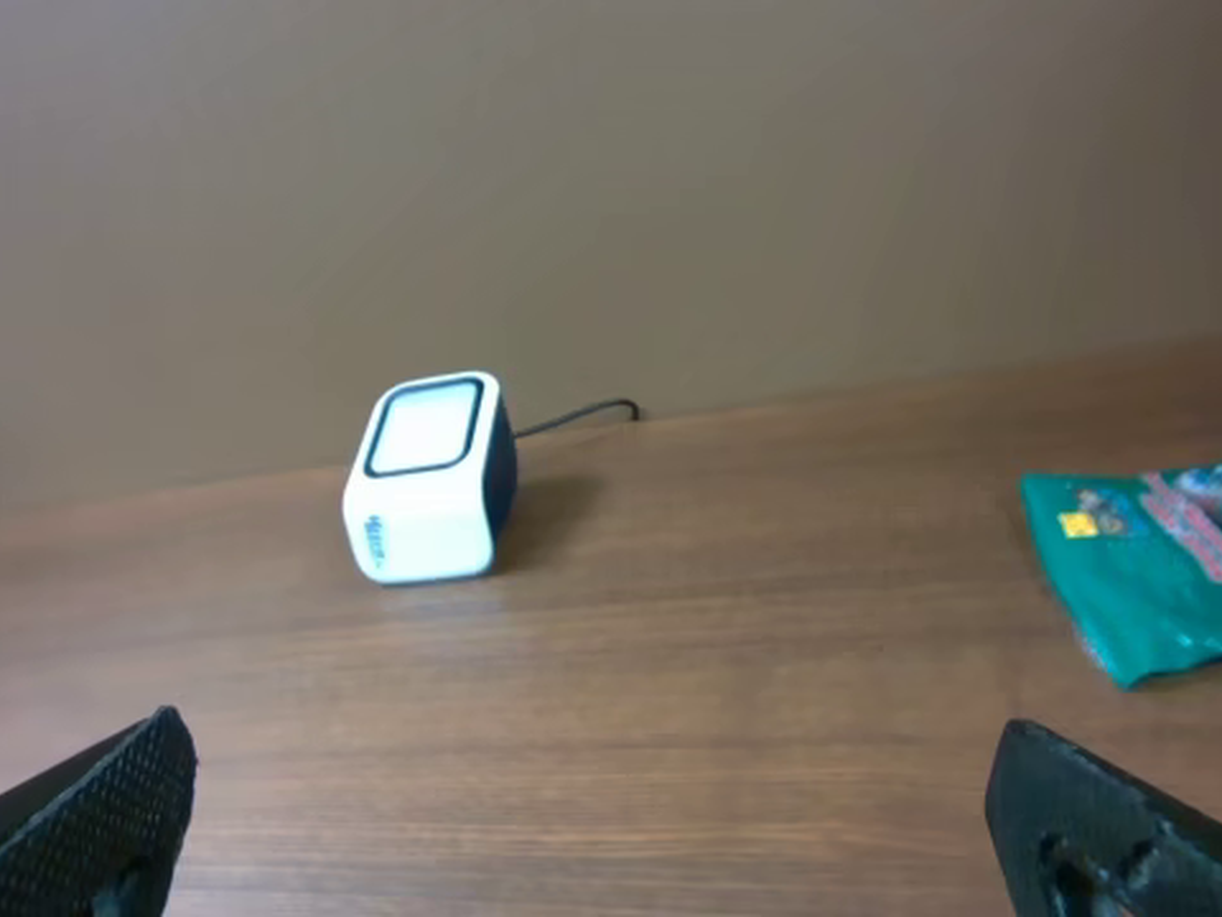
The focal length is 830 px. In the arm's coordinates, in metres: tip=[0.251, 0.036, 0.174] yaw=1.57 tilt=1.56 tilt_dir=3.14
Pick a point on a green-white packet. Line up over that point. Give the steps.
Green-white packet: at (1218, 561)
Spot straight below the gripper: below the image
Offset right in the image ≈ 0.232 m
Offset up in the image ≈ 0.222 m
Image right, in the arm's axes = (cos(yaw), sin(yaw)) = (cos(1.57), sin(1.57)) = (0.001, 1.000)
Image up, in the arm's axes = (-sin(yaw), cos(yaw)) = (-1.000, 0.001)
Move = offset right × image right + offset up × image up = 0.232 × (0.001, 1.000) + 0.222 × (-1.000, 0.001) = (-0.222, 0.232) m
New position = tip + move = (0.251, 0.036) + (-0.222, 0.232) = (0.029, 0.268) m
Distance to move = √((-0.222)² + 0.232²) = 0.321 m
Already lined up (within 0.02 m)? 0.321 ≥ 0.02, so no
